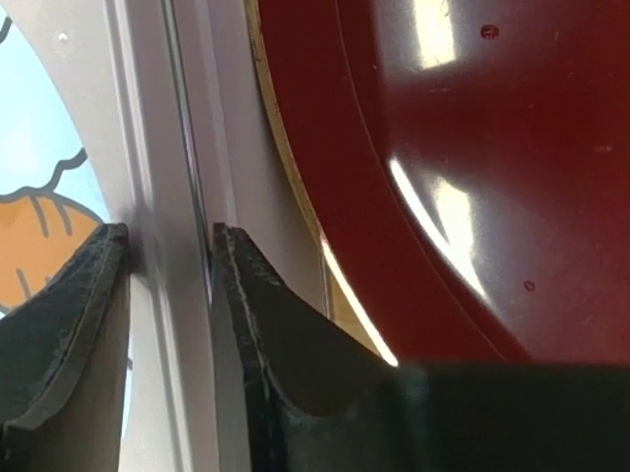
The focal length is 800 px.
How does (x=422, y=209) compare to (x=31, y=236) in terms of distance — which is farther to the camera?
(x=422, y=209)

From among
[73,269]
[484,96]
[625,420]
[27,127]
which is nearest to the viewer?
[625,420]

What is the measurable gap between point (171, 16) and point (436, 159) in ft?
0.244

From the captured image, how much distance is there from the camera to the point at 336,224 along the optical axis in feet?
0.592

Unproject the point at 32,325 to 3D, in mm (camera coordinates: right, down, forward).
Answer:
(-34, 11, 92)

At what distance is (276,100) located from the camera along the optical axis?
0.171m

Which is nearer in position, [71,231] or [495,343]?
[71,231]

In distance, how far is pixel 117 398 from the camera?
0.114 m

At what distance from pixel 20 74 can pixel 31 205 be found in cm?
2.8

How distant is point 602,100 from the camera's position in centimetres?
17.1

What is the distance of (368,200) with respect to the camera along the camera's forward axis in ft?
0.614

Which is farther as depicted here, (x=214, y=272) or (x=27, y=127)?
(x=27, y=127)

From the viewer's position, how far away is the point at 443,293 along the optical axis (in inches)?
7.64

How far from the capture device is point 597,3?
165mm

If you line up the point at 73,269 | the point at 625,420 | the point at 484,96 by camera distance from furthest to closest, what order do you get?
the point at 484,96, the point at 73,269, the point at 625,420

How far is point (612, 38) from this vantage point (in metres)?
0.167

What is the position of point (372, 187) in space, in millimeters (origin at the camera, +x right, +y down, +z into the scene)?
(12, -12, 189)

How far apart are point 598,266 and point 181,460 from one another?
0.097m

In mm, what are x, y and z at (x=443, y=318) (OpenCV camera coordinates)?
(28, 18, 192)

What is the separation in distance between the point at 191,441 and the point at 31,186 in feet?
0.201

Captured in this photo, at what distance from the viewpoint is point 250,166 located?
0.167 meters

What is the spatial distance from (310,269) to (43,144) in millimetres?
71
